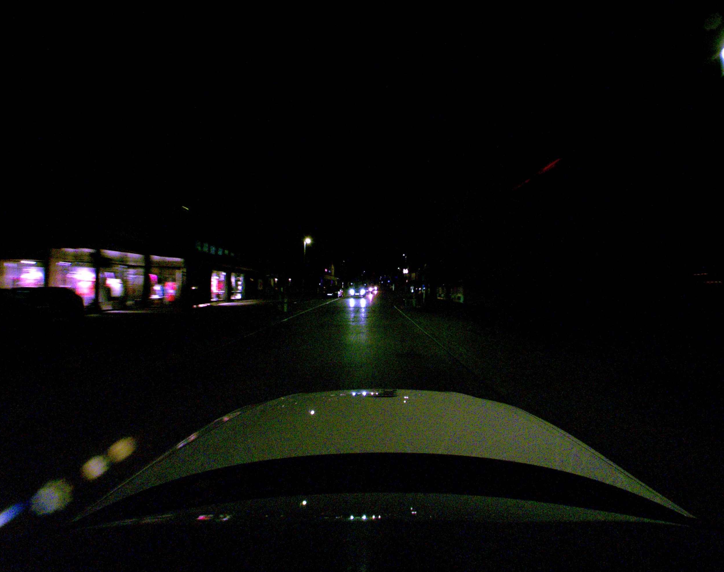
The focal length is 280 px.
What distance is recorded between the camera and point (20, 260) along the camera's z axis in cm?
1498

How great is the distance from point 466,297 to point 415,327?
11.9 m

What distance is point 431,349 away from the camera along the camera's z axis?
6.75 meters

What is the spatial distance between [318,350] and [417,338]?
295cm

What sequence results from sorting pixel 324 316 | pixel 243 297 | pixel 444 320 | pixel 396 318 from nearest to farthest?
pixel 444 320 < pixel 396 318 < pixel 324 316 < pixel 243 297

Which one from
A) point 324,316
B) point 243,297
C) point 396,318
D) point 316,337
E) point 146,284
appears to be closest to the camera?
point 316,337

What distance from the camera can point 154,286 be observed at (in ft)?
57.5

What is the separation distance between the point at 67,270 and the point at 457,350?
785 inches

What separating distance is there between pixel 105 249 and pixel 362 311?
13802 millimetres

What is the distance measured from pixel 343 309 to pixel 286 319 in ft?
19.9

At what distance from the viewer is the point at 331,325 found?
1096cm

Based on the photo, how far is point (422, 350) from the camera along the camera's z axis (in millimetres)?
6648

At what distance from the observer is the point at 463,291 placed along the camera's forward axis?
69.1 feet

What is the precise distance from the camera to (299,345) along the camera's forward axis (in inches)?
287

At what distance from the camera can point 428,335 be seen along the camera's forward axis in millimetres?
8482

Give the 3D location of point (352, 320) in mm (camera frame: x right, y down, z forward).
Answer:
(-381, 1512, 12659)

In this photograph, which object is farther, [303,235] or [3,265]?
[303,235]

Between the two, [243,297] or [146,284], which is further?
[243,297]

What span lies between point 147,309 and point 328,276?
107 feet

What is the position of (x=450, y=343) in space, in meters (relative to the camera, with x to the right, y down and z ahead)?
(2.29, 1.45, 7.12)

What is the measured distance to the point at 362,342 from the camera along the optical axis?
7715 mm

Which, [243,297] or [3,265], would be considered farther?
[243,297]

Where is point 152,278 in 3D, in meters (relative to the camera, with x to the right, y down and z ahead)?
(-13.00, -0.49, 17.82)
